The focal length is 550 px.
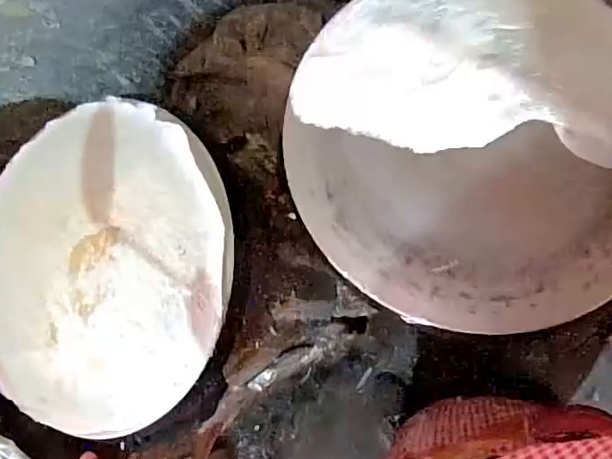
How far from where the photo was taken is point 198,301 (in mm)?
534

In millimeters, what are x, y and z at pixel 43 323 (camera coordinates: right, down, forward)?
(-307, 95, 583)

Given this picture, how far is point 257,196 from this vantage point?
2.159 feet

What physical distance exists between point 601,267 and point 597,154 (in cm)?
10.5

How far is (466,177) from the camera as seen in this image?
18.91 inches

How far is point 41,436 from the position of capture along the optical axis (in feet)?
2.175

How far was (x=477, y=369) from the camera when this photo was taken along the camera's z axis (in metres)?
1.240

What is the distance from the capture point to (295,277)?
752mm

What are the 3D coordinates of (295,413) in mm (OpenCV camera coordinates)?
(-31, 464, 1338)

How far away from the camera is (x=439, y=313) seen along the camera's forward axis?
0.475m

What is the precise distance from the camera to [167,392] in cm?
53.3

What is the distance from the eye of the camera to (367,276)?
0.498 meters

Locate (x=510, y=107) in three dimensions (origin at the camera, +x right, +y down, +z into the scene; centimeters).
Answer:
(17.8, -11.6, 46.3)
